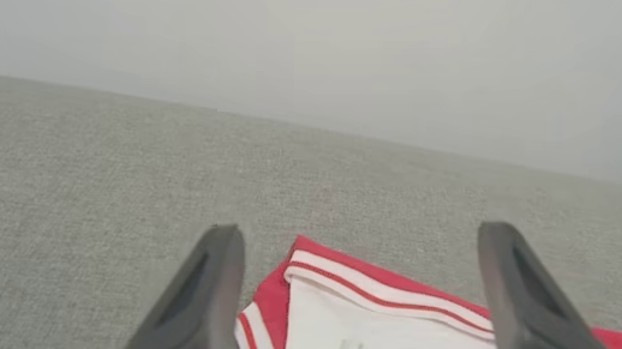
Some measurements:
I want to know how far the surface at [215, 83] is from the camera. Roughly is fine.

0.68 m

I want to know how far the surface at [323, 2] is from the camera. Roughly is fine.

0.63 m

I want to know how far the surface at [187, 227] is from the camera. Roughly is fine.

0.32 m

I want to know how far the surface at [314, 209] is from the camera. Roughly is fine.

0.35 m

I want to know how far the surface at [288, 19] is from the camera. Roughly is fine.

0.64 m

